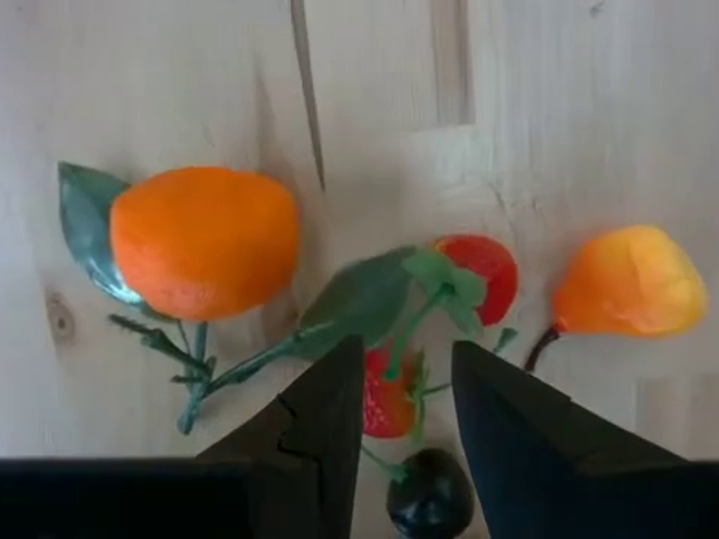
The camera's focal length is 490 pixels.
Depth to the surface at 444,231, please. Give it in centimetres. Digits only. 13.8
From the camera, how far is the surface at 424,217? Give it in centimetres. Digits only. 13.7
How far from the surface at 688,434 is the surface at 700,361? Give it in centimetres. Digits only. 2.4
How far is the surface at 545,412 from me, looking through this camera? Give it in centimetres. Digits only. 7.1
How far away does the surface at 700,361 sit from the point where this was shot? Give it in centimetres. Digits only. 14.3
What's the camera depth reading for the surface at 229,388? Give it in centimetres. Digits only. 14.6
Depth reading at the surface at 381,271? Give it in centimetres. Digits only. 13.6
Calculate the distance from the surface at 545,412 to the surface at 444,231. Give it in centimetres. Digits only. 7.4
